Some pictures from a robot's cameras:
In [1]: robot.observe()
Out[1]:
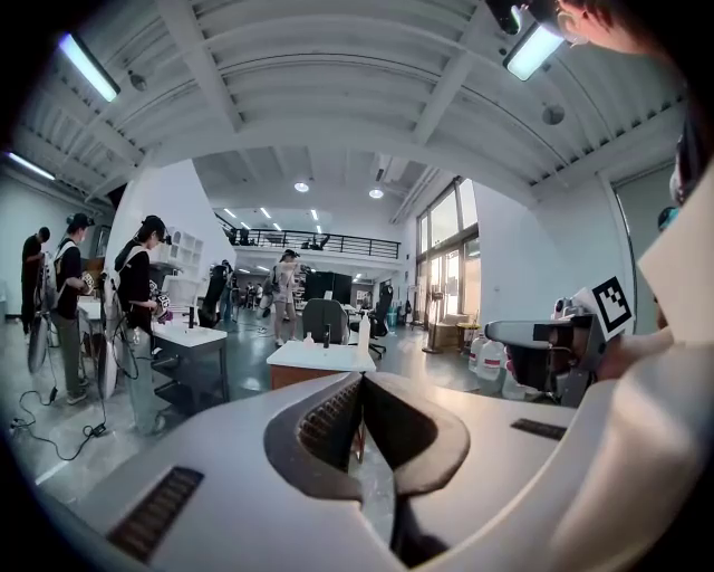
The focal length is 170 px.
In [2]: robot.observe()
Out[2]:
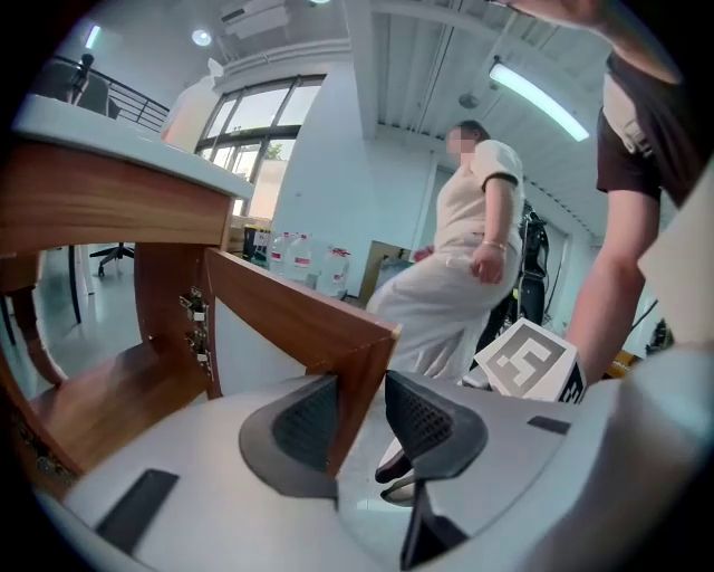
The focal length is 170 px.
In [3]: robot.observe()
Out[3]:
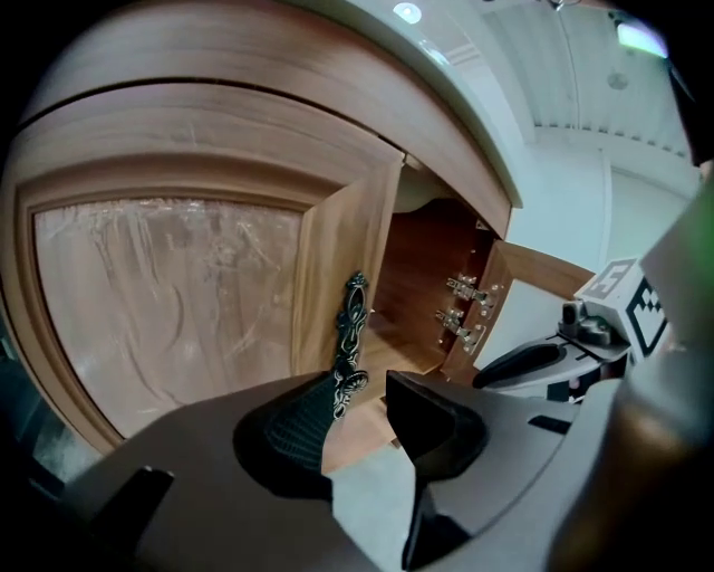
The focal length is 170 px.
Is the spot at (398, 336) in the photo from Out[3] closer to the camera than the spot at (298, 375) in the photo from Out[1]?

yes

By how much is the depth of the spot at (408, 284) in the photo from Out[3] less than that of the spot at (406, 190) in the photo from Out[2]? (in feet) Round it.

6 ft

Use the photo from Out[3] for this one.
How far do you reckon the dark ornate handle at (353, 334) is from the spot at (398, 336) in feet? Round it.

around 1 ft

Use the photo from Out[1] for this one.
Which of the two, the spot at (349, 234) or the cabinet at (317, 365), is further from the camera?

the spot at (349, 234)

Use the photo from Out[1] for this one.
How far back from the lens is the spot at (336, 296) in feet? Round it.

around 8 ft

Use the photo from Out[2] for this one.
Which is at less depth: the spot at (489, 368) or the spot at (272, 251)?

the spot at (489, 368)

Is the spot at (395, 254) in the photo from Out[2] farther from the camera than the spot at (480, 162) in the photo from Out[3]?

yes

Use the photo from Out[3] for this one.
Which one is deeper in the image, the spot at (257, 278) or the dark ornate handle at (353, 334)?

the dark ornate handle at (353, 334)

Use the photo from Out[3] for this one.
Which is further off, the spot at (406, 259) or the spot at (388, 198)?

the spot at (406, 259)

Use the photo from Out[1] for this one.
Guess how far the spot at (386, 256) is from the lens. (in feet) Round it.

around 20 ft

